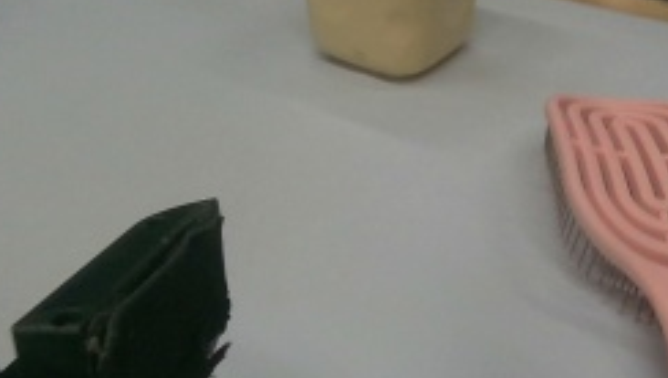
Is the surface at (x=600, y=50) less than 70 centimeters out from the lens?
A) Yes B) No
A) Yes

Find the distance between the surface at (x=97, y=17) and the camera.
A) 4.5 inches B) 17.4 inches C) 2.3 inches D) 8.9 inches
B) 17.4 inches

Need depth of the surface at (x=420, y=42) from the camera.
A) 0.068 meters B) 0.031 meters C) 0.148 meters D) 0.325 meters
D) 0.325 meters

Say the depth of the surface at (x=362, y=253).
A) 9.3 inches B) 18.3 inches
A) 9.3 inches

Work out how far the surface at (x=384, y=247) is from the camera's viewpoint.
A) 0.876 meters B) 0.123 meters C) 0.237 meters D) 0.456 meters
C) 0.237 meters

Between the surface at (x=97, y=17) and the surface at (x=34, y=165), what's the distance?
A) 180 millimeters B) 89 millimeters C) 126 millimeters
A) 180 millimeters

